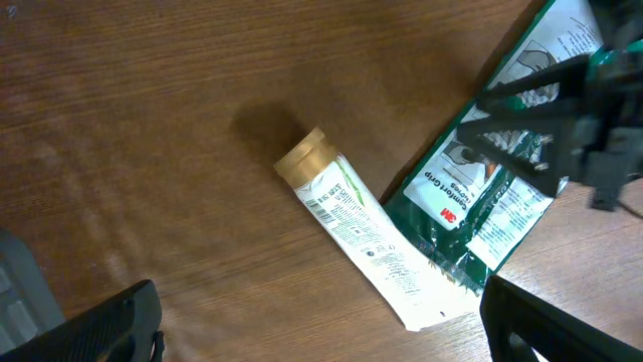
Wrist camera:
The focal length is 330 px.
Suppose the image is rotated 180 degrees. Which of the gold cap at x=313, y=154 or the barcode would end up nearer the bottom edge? the gold cap
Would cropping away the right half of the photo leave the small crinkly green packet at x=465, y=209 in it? no
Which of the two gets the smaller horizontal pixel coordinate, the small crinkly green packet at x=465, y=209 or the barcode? the barcode
